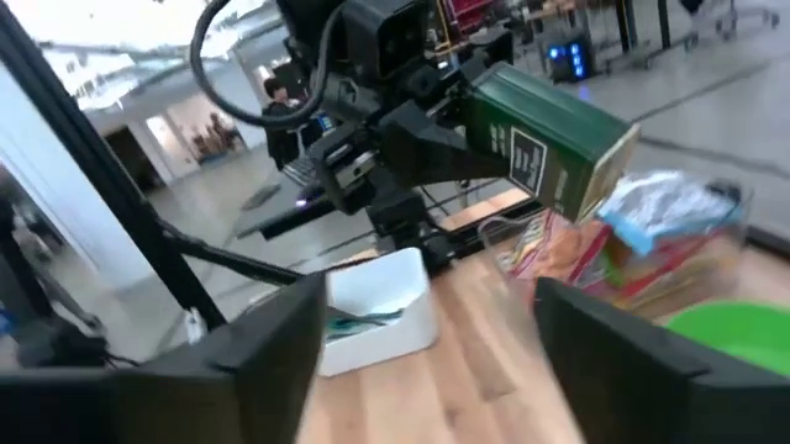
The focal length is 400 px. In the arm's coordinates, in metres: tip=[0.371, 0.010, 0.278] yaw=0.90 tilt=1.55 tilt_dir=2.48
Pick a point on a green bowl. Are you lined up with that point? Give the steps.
Green bowl: at (742, 328)
Where the gripper would land, going straight down: below the image
Offset right in the image ≈ 0.211 m
Offset up in the image ≈ 0.198 m
Image right, in the arm's axes = (cos(yaw), sin(yaw)) = (cos(0.90), sin(0.90)) = (0.622, 0.783)
Image up, in the arm's axes = (-sin(yaw), cos(yaw)) = (-0.783, 0.622)
Move = offset right × image right + offset up × image up = 0.211 × (0.622, 0.783) + 0.198 × (-0.783, 0.622) = (-0.024, 0.288) m
Goal = tip + move = (0.371, 0.010) + (-0.024, 0.288) = (0.347, 0.298) m
Distance to move = √((-0.024)² + 0.288²) = 0.289 m
Lined up (within 0.02 m)? 0.289 ≥ 0.02, so no
